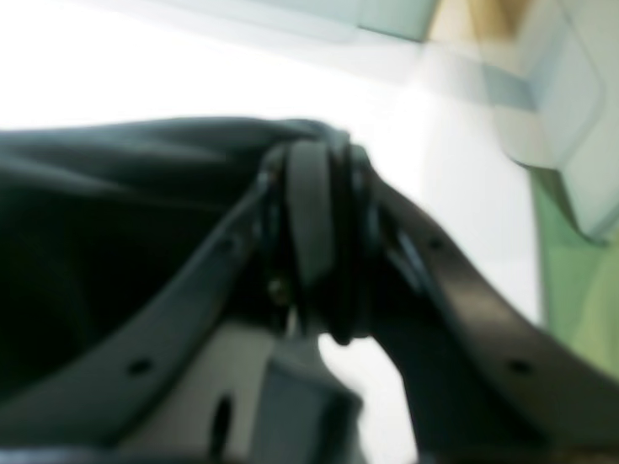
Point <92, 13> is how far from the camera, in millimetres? Roughly 579 millimetres from the viewpoint.
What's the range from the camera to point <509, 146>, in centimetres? It's about 53.8 centimetres away.
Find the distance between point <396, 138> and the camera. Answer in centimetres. I'd estimate 51.8 centimetres.
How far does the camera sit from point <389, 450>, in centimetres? Roughly 29.8 centimetres.
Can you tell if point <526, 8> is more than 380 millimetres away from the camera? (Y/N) Y.
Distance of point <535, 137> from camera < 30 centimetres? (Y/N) N.
